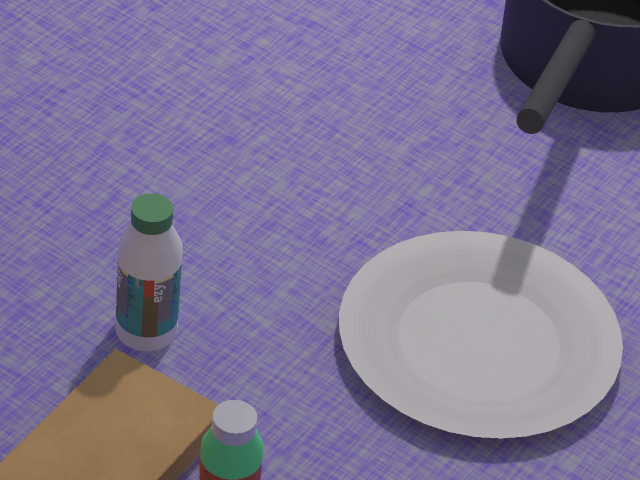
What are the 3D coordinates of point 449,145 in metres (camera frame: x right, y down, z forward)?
(0.107, -0.078, 1.935)

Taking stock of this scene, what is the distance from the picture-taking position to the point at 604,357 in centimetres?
175.6

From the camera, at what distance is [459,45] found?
2031mm

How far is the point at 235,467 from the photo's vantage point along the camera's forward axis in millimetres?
1573

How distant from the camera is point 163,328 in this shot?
1728 mm

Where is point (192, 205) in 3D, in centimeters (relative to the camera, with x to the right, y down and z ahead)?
(-10.1, -2.7, 185.7)

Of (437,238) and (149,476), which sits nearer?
(149,476)

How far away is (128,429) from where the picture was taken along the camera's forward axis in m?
1.650

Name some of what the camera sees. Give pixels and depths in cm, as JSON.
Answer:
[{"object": "bottle", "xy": [149, 276], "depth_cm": 168.5}]

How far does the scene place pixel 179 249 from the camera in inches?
66.56

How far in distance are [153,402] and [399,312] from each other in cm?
22.1

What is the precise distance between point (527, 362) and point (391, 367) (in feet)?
0.348

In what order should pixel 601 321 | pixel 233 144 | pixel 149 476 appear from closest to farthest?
pixel 149 476
pixel 601 321
pixel 233 144

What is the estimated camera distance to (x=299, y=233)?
184.4 centimetres

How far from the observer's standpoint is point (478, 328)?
1780 mm

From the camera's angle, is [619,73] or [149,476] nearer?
[149,476]

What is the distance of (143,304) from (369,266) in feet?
0.643

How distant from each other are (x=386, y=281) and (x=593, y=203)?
0.208 metres
